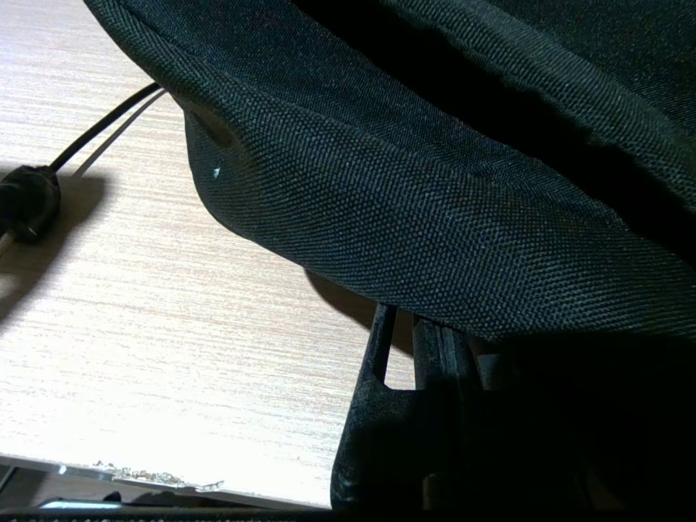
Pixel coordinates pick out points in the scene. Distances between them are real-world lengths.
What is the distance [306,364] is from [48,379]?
116 millimetres

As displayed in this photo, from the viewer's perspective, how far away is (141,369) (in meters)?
0.224

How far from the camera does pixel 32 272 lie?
0.252 meters

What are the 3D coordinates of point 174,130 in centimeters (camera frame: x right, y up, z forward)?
(-10.4, 7.9, 29.7)

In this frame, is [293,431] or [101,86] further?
[101,86]

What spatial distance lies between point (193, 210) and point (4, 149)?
12.5cm

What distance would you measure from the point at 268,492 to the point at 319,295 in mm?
90

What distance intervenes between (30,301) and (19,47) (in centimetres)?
20.1

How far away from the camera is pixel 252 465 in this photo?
0.658 feet

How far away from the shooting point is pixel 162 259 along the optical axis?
0.252m

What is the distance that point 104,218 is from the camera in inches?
10.49

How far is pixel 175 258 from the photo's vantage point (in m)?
0.252

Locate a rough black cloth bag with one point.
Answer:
[503, 182]

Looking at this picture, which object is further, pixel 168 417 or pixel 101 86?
pixel 101 86

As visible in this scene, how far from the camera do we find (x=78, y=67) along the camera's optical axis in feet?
1.075

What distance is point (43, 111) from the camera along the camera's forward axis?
1.012ft

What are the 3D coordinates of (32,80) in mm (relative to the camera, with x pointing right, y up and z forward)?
(-202, 116, 323)
